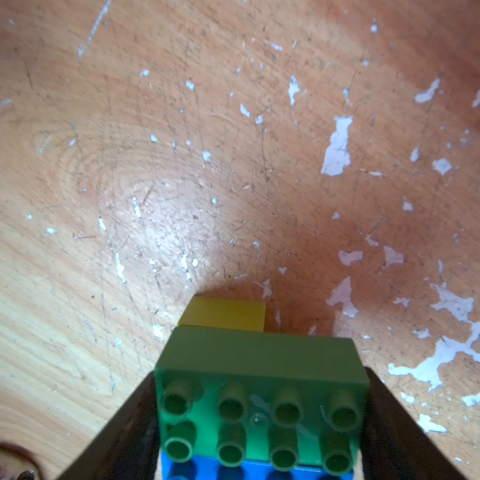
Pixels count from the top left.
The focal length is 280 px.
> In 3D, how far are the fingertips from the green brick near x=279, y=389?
1.7 centimetres, roughly.
